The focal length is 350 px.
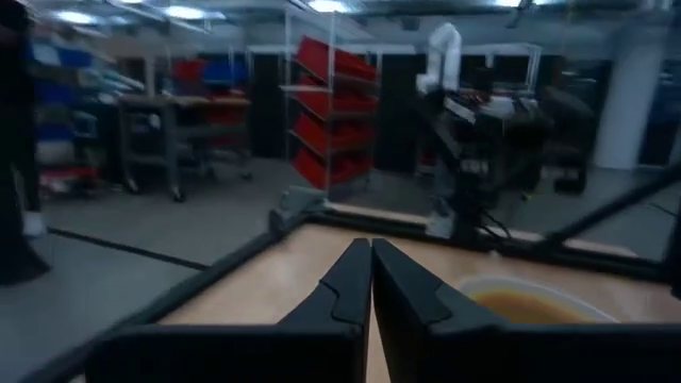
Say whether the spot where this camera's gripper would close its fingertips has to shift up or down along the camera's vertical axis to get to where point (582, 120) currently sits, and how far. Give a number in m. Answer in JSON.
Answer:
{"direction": "up", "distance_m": 0.134}

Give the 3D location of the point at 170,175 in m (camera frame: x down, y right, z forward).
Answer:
(-0.184, -1.618, 3.222)

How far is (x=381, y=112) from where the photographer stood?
12.421 ft

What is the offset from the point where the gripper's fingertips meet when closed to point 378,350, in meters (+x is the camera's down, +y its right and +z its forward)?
(0.169, 0.033, 0.305)

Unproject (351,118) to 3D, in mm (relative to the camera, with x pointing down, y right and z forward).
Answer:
(-696, 80, 3159)

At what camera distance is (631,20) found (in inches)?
166.09

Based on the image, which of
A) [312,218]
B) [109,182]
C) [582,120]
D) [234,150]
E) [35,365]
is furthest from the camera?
[234,150]

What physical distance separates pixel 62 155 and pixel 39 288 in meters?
2.067

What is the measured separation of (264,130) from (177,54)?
3.978 feet

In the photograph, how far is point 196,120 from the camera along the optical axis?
12.065 ft

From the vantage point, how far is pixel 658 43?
4.256 m

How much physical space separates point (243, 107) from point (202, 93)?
47.0 cm

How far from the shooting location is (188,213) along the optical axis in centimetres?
296.3

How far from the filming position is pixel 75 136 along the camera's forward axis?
3.300 m

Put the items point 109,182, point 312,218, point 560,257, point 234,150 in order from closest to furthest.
1. point 560,257
2. point 312,218
3. point 109,182
4. point 234,150

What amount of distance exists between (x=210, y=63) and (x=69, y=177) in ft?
5.833

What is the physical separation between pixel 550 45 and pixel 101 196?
545.2 cm

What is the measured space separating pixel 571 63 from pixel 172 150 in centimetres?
487.8

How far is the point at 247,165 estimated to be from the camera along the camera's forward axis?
4.501 metres

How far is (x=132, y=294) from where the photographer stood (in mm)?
1807

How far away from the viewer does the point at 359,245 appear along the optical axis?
101mm

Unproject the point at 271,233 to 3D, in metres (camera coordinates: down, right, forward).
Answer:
(0.083, -0.152, 0.738)

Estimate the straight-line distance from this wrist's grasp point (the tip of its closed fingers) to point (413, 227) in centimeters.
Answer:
71.5

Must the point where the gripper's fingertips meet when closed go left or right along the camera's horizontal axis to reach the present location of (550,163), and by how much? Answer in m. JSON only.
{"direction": "right", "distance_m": 0.299}

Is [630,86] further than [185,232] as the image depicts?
Yes

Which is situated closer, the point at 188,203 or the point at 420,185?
the point at 188,203

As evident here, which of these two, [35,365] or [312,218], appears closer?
[312,218]
